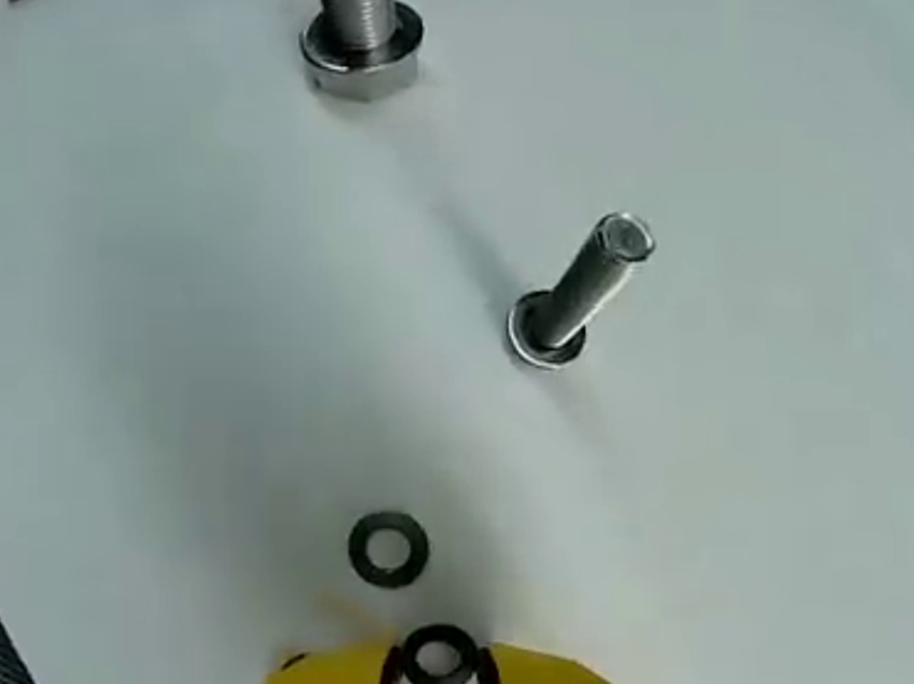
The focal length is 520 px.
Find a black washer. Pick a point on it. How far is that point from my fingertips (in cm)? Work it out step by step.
Where the fingertips would meet: pixel (455, 624), depth ≈ 12.8 cm
Black washer: pixel (386, 522), depth ≈ 12.9 cm
Forward = object depth - fingertip depth = 12.9 - 12.8 = 0.1 cm
Right of the fingertips ≈ -1.8 cm
Down from the fingertips ≈ -2.8 cm
Straight-line distance = √(forward² + right² + down²) = √(0.1² + (-1.8)² + (-2.8)²) = 3.3 cm
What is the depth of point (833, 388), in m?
0.129
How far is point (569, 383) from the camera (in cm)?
13.2
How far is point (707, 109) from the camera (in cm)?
14.0
